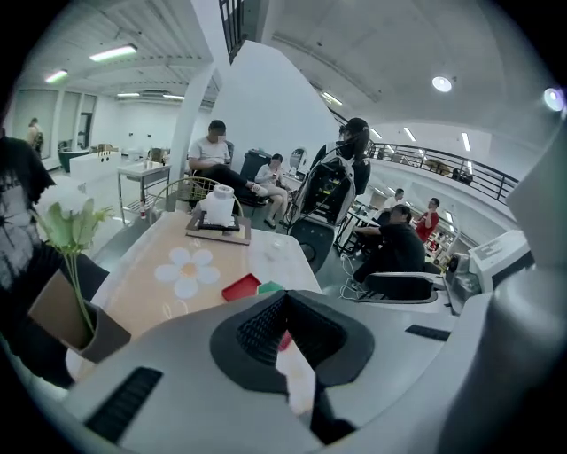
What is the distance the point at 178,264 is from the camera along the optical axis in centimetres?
30.6

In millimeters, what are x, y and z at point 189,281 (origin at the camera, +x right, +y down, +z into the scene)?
(-242, 141, 282)

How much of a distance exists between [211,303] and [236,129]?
3.14m

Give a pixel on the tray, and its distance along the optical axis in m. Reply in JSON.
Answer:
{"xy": [241, 288], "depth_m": 0.325}

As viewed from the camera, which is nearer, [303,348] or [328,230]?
[303,348]

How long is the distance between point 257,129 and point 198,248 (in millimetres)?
3022

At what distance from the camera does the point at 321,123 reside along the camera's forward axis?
110.82 inches

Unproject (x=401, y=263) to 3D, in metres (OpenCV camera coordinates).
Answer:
(1.029, 0.333, 0.933)

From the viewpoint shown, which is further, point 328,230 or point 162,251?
point 328,230

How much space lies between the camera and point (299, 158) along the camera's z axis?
3.14m

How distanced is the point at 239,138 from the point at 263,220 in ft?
6.06

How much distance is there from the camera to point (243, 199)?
2416mm

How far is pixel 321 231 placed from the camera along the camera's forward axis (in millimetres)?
882

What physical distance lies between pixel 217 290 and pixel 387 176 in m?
5.90

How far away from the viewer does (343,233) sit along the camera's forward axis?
8.229 feet

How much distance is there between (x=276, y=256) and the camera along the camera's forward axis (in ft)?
1.65

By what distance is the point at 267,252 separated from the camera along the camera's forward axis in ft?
1.66

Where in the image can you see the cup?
(268,288)

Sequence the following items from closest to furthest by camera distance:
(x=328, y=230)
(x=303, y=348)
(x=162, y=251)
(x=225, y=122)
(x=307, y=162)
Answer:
(x=303, y=348) → (x=162, y=251) → (x=328, y=230) → (x=225, y=122) → (x=307, y=162)
